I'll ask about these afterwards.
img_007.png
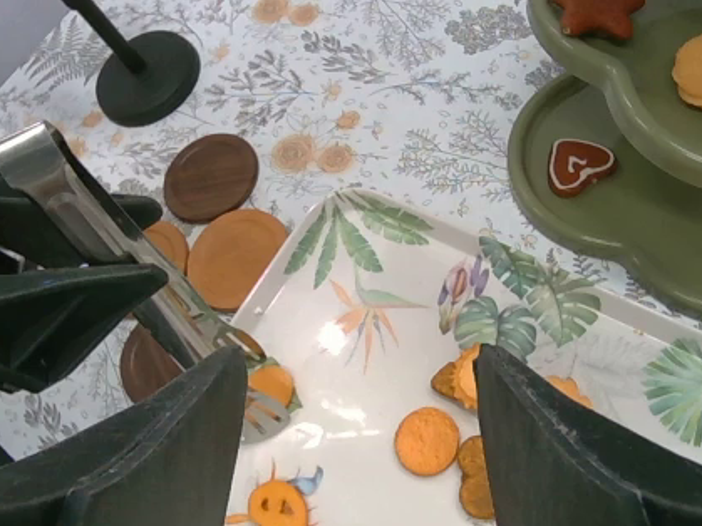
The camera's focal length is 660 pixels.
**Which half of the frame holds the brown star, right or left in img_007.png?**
right

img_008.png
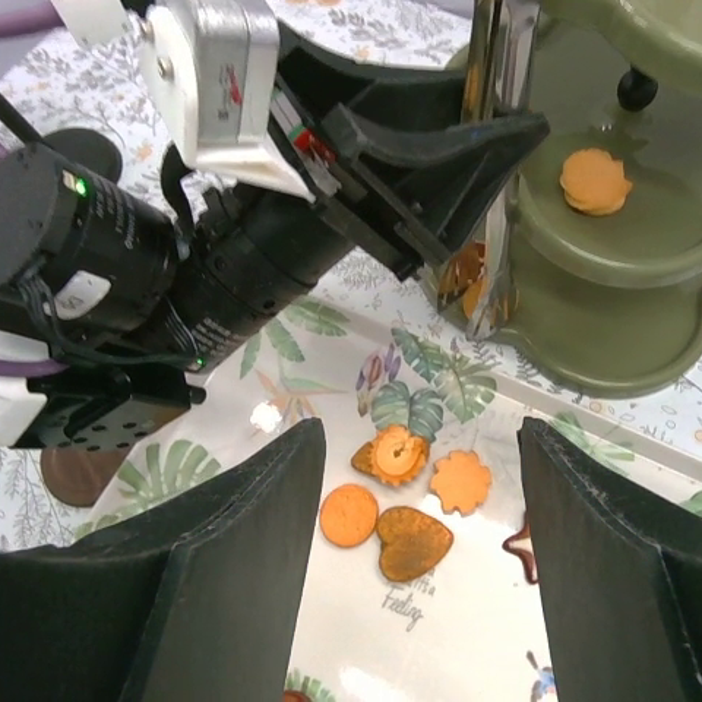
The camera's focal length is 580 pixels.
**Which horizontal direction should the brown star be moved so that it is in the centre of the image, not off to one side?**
left

